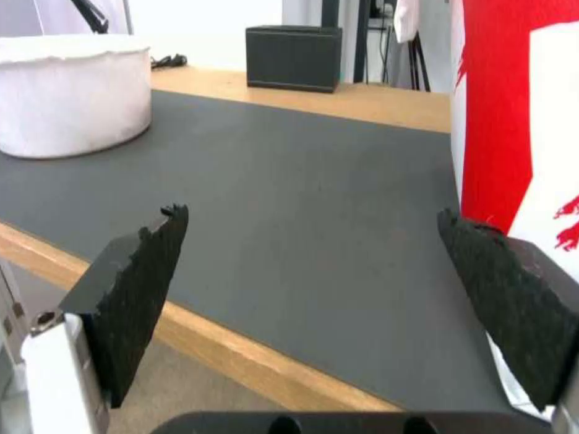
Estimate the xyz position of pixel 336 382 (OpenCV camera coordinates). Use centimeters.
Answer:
(2.7, 7.2, 17.4)

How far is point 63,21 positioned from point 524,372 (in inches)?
54.89

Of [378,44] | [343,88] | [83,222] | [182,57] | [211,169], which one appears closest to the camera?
[83,222]

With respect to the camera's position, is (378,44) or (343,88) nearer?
(343,88)

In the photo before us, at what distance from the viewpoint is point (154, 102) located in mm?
598

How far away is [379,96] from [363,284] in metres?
0.514

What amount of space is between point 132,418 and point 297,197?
3.502ft

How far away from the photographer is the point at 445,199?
0.322 m

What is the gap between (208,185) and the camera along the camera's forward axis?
34.6 cm

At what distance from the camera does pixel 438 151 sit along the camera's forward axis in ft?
1.380

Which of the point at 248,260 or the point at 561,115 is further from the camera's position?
the point at 248,260

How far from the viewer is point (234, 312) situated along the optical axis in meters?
0.209

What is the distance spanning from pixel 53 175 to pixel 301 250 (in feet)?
1.031

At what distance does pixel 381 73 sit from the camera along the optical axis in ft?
6.101

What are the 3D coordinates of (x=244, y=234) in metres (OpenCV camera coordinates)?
(-0.041, 0.012, 0.277)

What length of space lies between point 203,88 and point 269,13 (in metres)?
0.253

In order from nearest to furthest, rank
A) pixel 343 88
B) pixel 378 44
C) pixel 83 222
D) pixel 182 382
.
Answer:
pixel 83 222 < pixel 343 88 < pixel 182 382 < pixel 378 44

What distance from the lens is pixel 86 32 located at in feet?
3.361

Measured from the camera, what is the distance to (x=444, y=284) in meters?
0.229

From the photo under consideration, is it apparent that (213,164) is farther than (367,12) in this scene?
No

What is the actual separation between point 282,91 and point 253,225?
44.4 centimetres

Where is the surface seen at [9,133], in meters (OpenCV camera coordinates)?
(-0.336, -0.075, 0.361)

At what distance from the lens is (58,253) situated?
259 mm
